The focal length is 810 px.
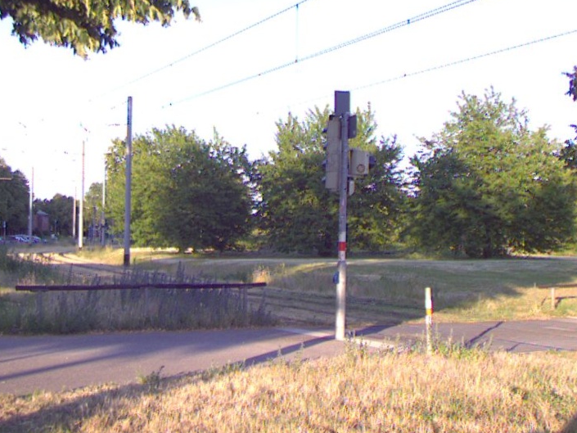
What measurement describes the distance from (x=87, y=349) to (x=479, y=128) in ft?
135

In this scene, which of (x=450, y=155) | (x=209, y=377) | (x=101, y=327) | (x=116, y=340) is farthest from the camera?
(x=450, y=155)

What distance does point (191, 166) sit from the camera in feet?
170

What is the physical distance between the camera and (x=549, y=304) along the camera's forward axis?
1945cm

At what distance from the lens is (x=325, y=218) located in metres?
49.3

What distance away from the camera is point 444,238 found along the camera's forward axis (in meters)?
49.7

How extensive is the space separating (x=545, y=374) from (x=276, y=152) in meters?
42.5

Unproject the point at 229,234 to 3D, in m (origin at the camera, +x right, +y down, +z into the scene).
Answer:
(-4.21, 1.19, 56.70)

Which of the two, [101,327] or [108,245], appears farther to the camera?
[108,245]

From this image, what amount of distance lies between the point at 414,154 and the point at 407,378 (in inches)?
1622

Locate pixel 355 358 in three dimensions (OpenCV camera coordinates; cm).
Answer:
(75, 158, 941)

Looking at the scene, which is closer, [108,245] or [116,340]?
[116,340]

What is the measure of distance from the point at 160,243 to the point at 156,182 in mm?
3932

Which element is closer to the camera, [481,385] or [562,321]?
[481,385]

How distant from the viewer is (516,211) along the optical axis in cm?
4730

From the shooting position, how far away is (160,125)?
55904 mm

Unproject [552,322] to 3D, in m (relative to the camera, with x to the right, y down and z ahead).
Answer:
(5.25, 2.08, 16.99)

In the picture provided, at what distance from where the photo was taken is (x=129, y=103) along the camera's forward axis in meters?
43.0

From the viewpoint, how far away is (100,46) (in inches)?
184

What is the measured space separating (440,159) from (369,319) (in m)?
34.7

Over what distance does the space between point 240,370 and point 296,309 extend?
9345 mm

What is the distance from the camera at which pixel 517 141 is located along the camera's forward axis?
1920 inches

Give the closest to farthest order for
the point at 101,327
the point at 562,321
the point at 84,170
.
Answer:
1. the point at 101,327
2. the point at 562,321
3. the point at 84,170
